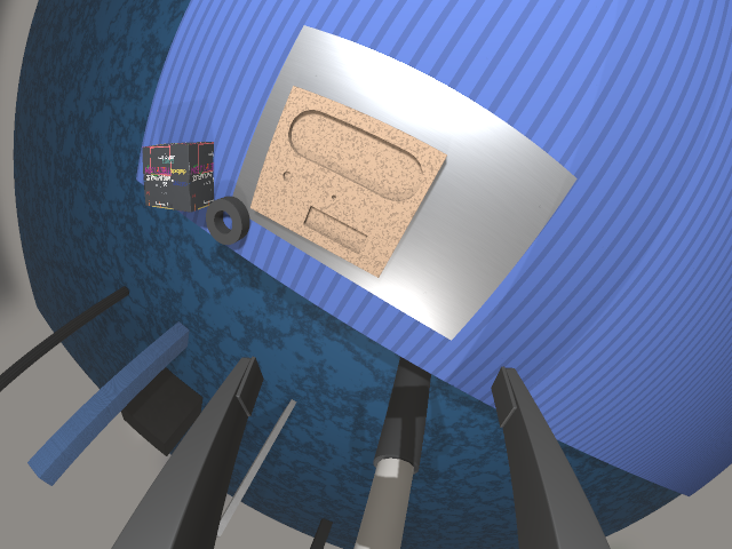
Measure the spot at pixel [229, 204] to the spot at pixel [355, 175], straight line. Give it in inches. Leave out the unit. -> 6.5
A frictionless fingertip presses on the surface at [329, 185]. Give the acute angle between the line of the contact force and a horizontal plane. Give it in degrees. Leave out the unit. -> 90
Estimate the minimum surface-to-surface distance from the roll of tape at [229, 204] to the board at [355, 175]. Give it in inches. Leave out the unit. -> 0.7
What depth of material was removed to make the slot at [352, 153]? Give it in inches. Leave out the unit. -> 0.3
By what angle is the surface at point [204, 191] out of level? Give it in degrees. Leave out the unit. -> 90
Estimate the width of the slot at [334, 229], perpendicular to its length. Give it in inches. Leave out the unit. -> 1.0
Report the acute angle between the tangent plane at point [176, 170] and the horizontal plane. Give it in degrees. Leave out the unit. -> 0
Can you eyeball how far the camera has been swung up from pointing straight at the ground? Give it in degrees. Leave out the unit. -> 28
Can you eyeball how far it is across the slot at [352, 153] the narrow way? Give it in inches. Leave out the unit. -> 2.1
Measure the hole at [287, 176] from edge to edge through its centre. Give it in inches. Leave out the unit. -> 0.5
